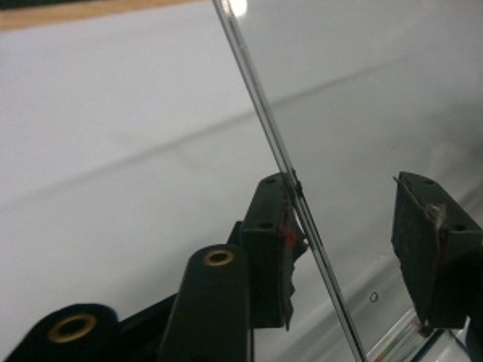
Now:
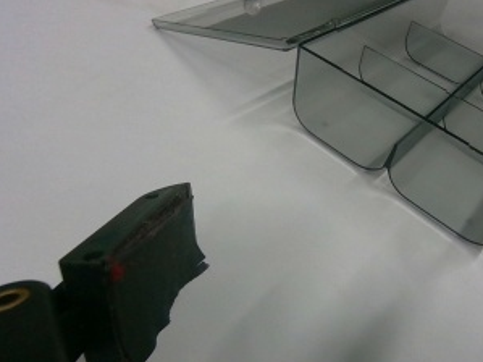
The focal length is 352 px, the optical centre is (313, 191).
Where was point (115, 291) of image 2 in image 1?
on the gripper
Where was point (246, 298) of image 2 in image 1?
out of view
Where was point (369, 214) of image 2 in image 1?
out of view
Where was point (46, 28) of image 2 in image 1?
[36, 195]
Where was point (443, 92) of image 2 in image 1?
out of view
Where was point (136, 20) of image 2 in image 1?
[156, 177]
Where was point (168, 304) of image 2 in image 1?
on the gripper
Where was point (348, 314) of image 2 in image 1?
out of view
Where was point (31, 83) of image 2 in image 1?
out of view
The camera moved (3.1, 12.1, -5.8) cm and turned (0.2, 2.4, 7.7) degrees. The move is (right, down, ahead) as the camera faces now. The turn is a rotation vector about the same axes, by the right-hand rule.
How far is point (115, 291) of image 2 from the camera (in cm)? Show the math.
Same point in image 1: it moves with the camera, so can't triangulate
Depth by eye ~ 6.1 cm
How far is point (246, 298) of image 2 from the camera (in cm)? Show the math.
Same point in image 1: out of view, so can't triangulate
Depth by eye ~ 12.8 cm
